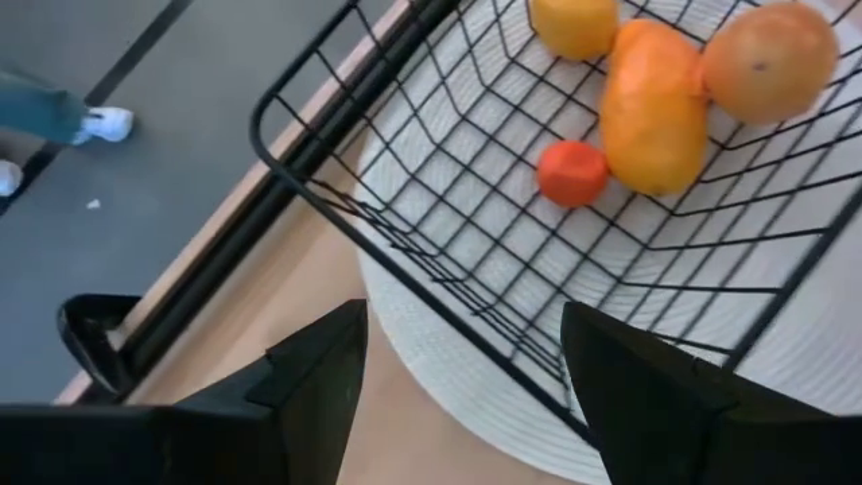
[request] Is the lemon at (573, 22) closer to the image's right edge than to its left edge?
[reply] Yes.
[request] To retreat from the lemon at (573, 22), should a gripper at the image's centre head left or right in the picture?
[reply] Left.
